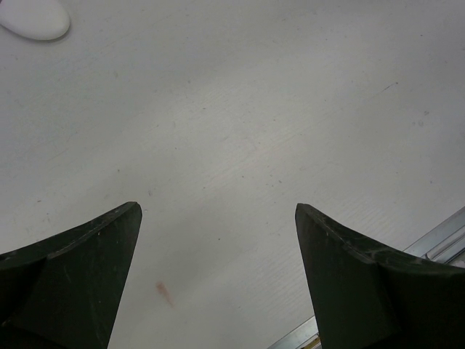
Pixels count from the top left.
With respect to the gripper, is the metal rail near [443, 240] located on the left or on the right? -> From what I can see, right.
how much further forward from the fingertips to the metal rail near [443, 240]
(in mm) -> 60 mm or so.
